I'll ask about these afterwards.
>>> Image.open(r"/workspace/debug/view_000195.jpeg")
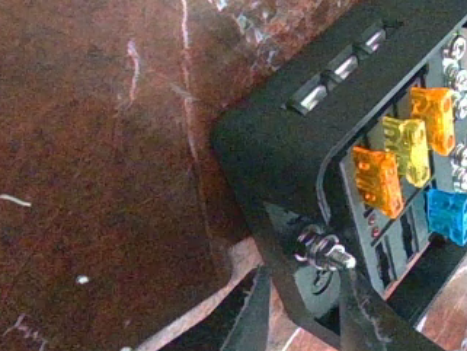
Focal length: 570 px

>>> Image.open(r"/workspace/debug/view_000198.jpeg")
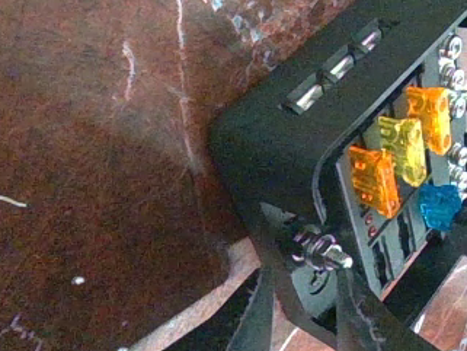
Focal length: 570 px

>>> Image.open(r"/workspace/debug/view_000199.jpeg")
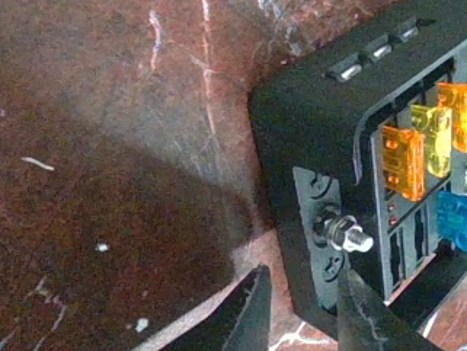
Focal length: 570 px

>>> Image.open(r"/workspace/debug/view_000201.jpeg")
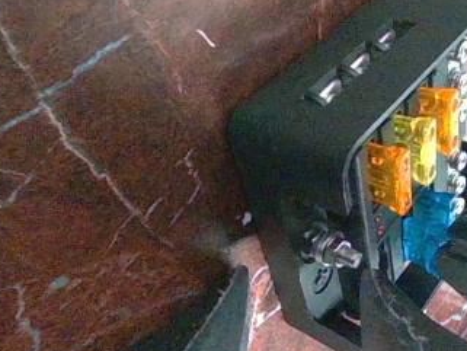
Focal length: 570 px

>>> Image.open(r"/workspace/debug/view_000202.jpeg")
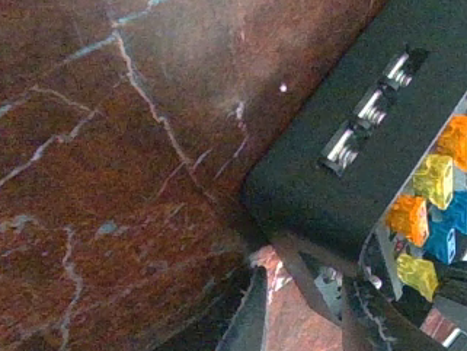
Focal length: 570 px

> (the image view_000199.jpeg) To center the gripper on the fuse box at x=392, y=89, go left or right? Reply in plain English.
For the fuse box at x=392, y=89, it's right.
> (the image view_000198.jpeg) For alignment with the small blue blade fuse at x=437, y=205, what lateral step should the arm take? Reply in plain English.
My estimate is 4.5 cm to the right.
